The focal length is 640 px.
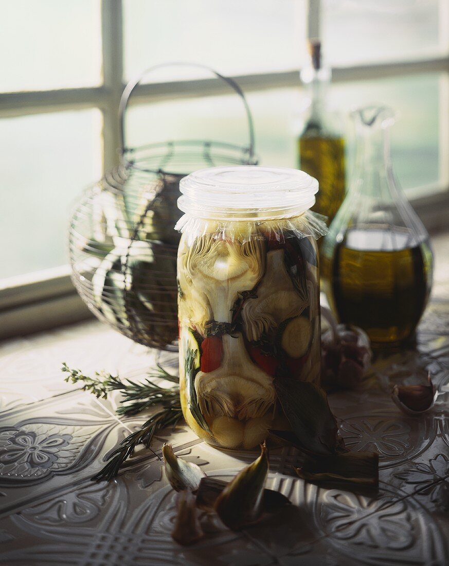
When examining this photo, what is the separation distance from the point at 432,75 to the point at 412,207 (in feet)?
1.02

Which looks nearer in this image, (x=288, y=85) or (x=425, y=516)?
(x=425, y=516)

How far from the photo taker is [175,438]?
660 millimetres

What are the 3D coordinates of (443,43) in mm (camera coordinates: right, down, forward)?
(513, -562, 1498)

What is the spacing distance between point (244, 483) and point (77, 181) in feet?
2.29

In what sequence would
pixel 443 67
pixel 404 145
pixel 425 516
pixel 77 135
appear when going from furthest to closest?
pixel 404 145 > pixel 443 67 > pixel 77 135 > pixel 425 516

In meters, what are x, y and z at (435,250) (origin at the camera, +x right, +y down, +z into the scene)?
(0.43, -0.07, 1.30)

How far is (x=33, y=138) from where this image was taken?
1.01 metres

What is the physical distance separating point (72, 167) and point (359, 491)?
73 centimetres

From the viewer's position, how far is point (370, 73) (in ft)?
4.34

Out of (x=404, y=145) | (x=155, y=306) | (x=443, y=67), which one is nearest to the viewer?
(x=155, y=306)

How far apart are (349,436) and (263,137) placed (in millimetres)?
894

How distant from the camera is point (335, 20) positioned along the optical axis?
137 centimetres

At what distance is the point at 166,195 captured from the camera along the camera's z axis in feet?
2.53

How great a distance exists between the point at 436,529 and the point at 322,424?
13 cm

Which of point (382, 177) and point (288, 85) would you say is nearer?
point (382, 177)

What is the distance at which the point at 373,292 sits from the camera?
2.67 ft

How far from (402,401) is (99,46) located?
666 mm

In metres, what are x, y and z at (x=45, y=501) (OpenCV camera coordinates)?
(-0.16, 0.19, 0.56)

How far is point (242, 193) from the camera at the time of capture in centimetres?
57

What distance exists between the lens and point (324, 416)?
23.3 inches

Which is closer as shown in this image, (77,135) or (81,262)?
(81,262)

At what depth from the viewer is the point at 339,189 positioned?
100 cm
